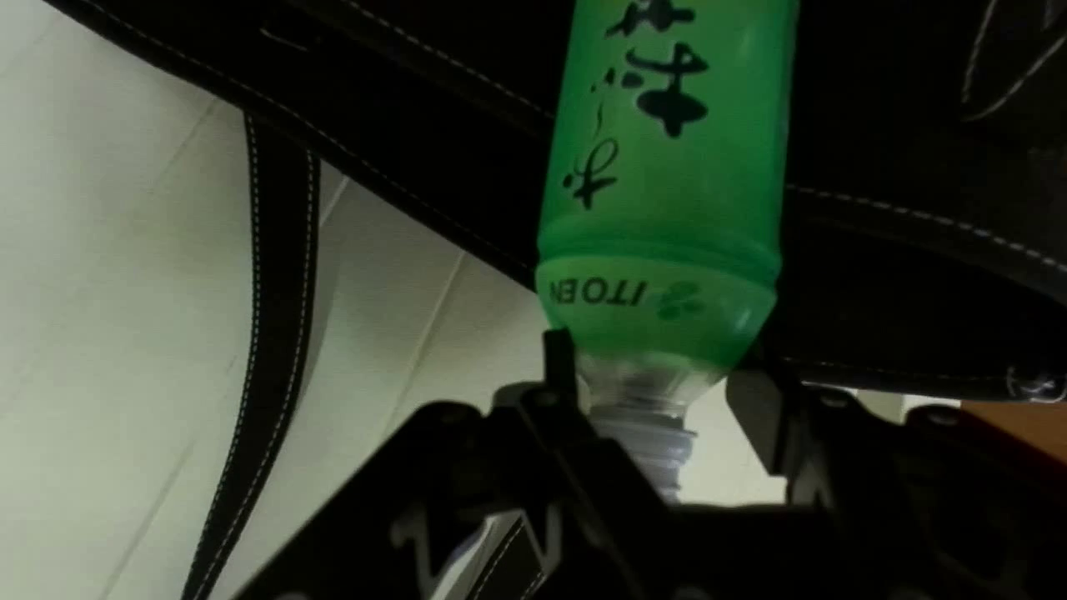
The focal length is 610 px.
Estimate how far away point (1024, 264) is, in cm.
17.6
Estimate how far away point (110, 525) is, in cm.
28.8
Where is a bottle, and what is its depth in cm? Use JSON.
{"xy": [657, 238], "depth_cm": 14.1}
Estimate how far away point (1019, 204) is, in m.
0.174
